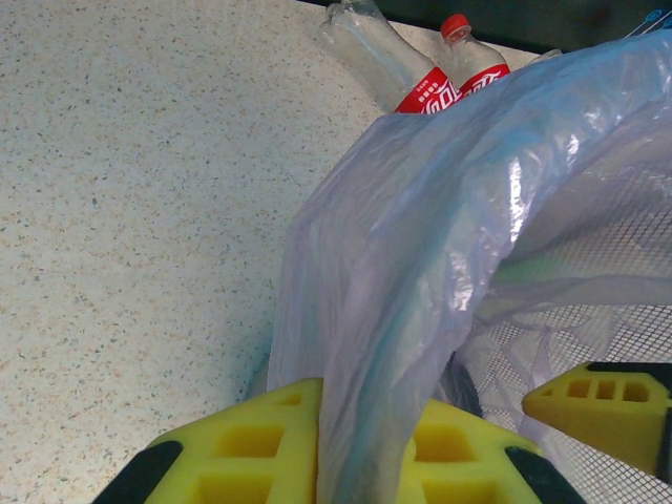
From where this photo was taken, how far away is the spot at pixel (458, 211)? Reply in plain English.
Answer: The distance from the camera to the spot at pixel (458, 211) comes out to 2.6in.
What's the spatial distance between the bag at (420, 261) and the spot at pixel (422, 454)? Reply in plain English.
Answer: Measured point to point, the bag at (420, 261) and the spot at pixel (422, 454) are 1.3in apart.
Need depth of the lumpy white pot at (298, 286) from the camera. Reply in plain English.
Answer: The camera can't see the lumpy white pot from here.
